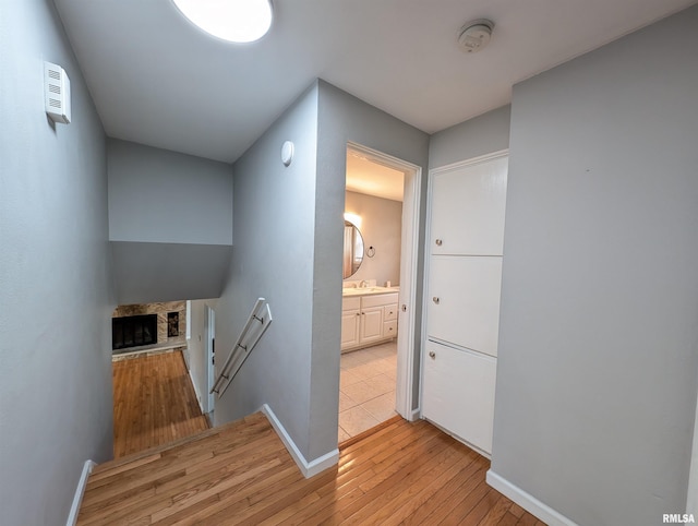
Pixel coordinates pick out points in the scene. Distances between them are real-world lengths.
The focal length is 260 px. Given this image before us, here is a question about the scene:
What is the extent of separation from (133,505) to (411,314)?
6.27 ft

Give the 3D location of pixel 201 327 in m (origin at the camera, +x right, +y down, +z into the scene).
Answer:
(-2.78, 1.22, 4.83)

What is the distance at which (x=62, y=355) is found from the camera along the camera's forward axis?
113cm

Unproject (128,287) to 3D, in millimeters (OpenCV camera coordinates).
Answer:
(-2477, 275, 2875)

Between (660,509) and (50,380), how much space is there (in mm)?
2418

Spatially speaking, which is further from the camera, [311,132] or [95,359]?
[95,359]

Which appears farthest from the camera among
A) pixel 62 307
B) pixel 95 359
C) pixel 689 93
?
pixel 95 359

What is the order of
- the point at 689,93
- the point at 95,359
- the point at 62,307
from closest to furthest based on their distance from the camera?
the point at 689,93 → the point at 62,307 → the point at 95,359

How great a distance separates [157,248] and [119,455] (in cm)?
299

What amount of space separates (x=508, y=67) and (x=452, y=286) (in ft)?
4.22

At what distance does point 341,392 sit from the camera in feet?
8.36

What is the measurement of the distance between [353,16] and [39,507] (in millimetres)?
2150

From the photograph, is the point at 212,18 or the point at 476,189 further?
the point at 476,189

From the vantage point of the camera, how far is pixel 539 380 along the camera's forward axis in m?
1.29

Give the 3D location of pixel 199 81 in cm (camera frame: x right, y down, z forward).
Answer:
(-86, -104, 146)

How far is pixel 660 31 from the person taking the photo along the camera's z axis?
997 millimetres

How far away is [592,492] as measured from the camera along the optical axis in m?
1.14

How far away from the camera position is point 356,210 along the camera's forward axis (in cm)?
407

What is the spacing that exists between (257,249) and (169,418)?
13.2 feet

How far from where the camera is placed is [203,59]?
1293 millimetres

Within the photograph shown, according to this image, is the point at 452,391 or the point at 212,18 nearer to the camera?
the point at 212,18

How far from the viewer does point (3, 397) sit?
27.5 inches

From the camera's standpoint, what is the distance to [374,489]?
144cm
